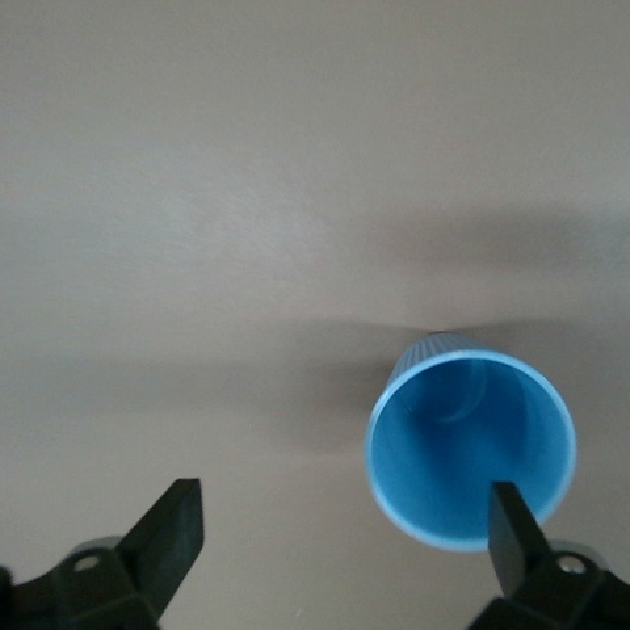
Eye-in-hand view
| lateral correction for the blue cup at (x=471, y=453) | 58 mm right. |
| the blue cup at (x=471, y=453) offset from the fingertips along pointing direction | 90 mm. |
